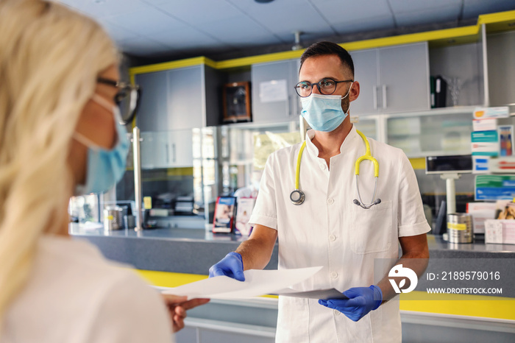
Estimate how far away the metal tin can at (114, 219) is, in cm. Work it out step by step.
Edges: (113, 205), (113, 230)
Physical span: about 21.3 cm
Span in pixels = 230 - 205 = 25 px
Focal length: about 390 px
Depth = focal length * physical span / span in pixels = 390 * 21.3 / 25 = 332.3 cm
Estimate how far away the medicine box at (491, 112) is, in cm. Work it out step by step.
Edges: (472, 113), (509, 111)
Physical span: about 21.9 cm
Span in pixels = sqrt((509 - 472)^2 + (113 - 111)^2) = 37 px
Depth = focal length * physical span / span in pixels = 390 * 21.9 / 37 = 230.8 cm
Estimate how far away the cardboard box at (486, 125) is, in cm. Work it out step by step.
Edges: (472, 125), (496, 124)
Physical span: about 14.6 cm
Span in pixels = sqrt((496 - 472)^2 + (125 - 124)^2) = 24 px
Depth = focal length * physical span / span in pixels = 390 * 14.6 / 24 = 237.2 cm
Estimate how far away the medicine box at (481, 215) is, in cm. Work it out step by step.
Edges: (481, 201), (481, 233)
Physical span: about 19.1 cm
Span in pixels = 233 - 201 = 32 px
Depth = focal length * physical span / span in pixels = 390 * 19.1 / 32 = 232.8 cm
